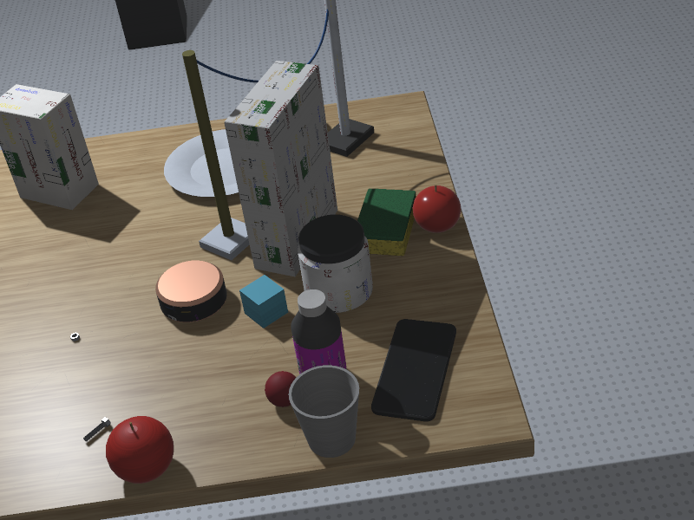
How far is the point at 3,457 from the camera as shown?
1.123 meters

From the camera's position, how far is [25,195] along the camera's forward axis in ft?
4.886

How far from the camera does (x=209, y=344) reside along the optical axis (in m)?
1.226

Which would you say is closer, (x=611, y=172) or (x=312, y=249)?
(x=312, y=249)

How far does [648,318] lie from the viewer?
2192 millimetres

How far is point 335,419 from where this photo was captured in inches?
40.33

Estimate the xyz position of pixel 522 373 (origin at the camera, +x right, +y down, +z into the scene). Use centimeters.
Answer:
(36.3, 23.6, 210.6)

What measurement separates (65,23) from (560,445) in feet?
7.952

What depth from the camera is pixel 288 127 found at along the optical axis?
1.205m

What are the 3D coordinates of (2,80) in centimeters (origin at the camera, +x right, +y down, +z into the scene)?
(-111.2, -58.0, 328.6)

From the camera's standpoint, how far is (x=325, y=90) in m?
3.040

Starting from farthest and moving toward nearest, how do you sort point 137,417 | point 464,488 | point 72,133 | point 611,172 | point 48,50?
point 48,50, point 611,172, point 464,488, point 72,133, point 137,417

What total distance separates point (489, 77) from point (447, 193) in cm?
177.4

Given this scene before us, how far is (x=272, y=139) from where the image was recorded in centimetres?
117.1

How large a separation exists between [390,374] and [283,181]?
0.871 feet

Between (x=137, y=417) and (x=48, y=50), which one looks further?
(x=48, y=50)

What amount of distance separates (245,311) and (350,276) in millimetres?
144
